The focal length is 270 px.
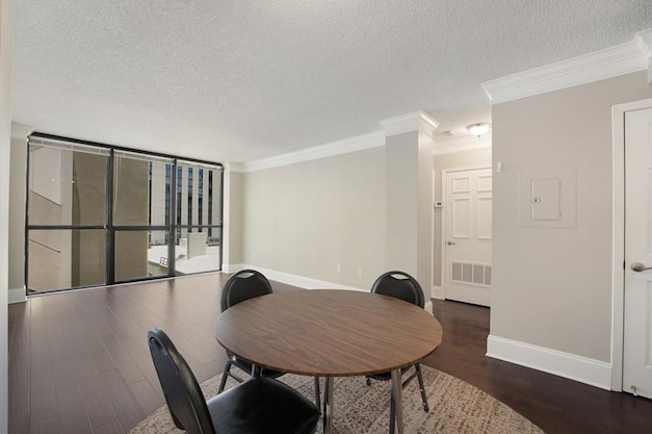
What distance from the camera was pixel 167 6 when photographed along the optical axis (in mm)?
1696

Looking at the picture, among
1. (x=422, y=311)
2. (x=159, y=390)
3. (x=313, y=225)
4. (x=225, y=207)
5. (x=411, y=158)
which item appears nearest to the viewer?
(x=422, y=311)

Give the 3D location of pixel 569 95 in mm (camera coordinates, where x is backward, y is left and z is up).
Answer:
(-2327, -2058, 1028)

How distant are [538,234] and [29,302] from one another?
6487 mm

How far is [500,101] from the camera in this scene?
2640 millimetres

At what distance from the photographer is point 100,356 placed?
2531 millimetres

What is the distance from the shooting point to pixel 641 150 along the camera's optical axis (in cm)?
205

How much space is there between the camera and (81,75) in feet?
8.17

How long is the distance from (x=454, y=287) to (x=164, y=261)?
5.58 m

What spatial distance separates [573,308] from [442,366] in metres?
1.17

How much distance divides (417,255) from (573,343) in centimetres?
158

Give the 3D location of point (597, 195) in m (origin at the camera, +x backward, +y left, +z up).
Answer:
(-2.21, -2.18, 0.17)

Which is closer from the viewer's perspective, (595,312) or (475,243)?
(595,312)

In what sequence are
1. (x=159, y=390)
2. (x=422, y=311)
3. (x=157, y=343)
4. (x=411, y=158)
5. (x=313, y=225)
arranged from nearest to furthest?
(x=157, y=343) → (x=422, y=311) → (x=159, y=390) → (x=411, y=158) → (x=313, y=225)

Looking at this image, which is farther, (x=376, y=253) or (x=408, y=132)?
(x=376, y=253)

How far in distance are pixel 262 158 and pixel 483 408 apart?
5346 millimetres

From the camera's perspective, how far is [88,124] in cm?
383

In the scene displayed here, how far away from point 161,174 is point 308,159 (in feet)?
10.1

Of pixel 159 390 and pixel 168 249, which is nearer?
pixel 159 390

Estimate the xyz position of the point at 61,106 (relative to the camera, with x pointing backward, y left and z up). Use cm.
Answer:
(-321, 309, 129)

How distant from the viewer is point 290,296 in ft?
6.56

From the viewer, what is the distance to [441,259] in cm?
461

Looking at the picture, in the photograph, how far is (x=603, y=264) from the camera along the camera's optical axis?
7.13 feet
